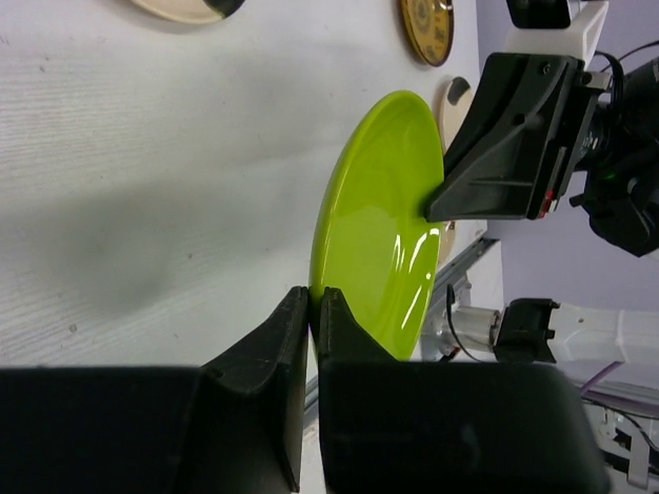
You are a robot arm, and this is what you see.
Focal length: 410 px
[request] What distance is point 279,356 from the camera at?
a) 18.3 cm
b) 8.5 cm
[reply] b) 8.5 cm
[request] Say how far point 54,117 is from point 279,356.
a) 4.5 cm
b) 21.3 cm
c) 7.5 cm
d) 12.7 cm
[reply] b) 21.3 cm
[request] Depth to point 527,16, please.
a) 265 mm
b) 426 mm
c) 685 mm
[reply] a) 265 mm
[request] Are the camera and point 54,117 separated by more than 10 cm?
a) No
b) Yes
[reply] b) Yes
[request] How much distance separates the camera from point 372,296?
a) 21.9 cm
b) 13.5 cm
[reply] a) 21.9 cm
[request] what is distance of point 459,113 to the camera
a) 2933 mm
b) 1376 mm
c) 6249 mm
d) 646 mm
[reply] d) 646 mm
